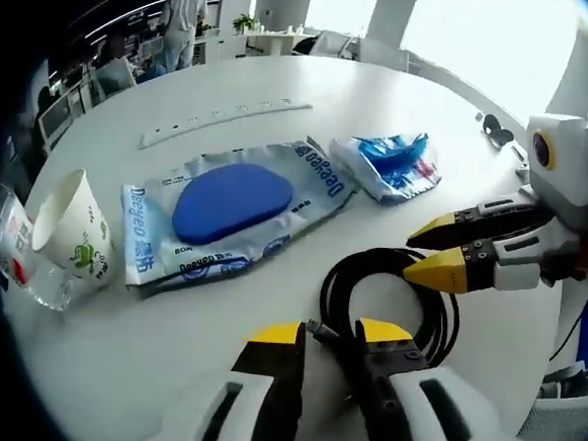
Range to the spot at (419, 151)?
a) 11.5 cm
b) 24.0 cm
c) 5.5 cm
d) 50.3 cm
b)
farther from camera: the spot at (259, 81) than the spot at (485, 126)?
a) Yes
b) No
b)
How far back from the lens is the spot at (275, 113)?
a) 31.1 cm
b) 61.7 cm
c) 122.3 cm
a)
Could you estimate how far the spot at (195, 347) is from the camera?
a) 23.2 cm
b) 11.5 cm
b)
What's the 3D distance the spot at (419, 151) to the spot at (421, 333)?
a) 14.2 cm
b) 22.7 cm
b)
How far away does the spot at (474, 347) sit from the point where this was shot?
a) 24.1 cm
b) 11.2 cm
c) 16.5 cm
d) 7.7 cm
b)
I'd like to know the distance between the spot at (474, 347) and the spot at (259, 81).
a) 86.0 cm
b) 59.7 cm
b)
